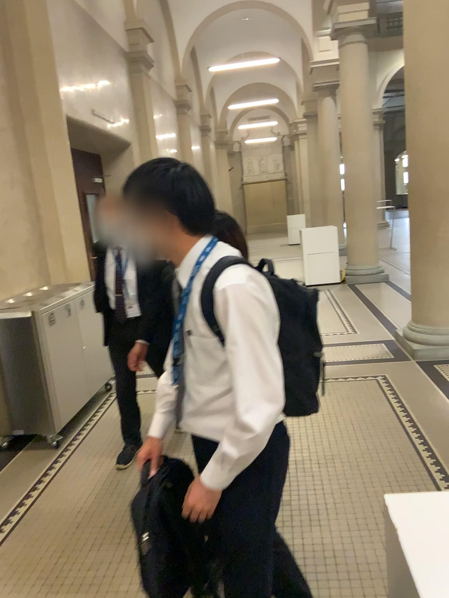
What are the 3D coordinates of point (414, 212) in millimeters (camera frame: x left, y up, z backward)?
(-1709, 718, -4477)

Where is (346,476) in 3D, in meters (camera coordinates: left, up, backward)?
(-0.68, -1.02, -2.77)

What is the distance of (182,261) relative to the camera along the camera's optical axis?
1.37 meters

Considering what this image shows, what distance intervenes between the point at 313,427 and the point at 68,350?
1871 millimetres

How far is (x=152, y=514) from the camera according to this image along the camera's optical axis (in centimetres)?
145

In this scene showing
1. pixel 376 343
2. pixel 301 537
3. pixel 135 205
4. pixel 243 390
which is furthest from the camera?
pixel 376 343

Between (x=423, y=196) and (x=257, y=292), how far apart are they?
3.67 m

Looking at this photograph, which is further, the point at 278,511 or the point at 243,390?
the point at 278,511

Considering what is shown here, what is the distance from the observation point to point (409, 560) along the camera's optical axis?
768 millimetres

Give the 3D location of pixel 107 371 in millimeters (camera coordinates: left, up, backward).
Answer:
(1016, -693, -4371)

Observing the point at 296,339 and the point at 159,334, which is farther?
the point at 159,334

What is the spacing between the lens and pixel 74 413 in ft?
12.9

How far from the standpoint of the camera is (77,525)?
2586mm

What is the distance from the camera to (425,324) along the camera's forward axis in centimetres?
463

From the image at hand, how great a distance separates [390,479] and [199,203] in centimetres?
213

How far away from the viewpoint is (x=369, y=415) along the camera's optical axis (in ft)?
11.5

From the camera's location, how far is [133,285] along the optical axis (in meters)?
3.09

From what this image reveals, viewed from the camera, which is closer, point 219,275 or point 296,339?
point 219,275

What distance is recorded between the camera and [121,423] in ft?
11.0

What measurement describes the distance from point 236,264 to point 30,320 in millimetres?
2560

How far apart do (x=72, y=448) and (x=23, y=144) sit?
2717 millimetres

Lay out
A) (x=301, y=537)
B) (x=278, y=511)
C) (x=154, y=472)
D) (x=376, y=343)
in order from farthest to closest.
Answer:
(x=376, y=343) > (x=278, y=511) > (x=301, y=537) > (x=154, y=472)

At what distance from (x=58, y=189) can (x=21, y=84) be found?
0.96 m
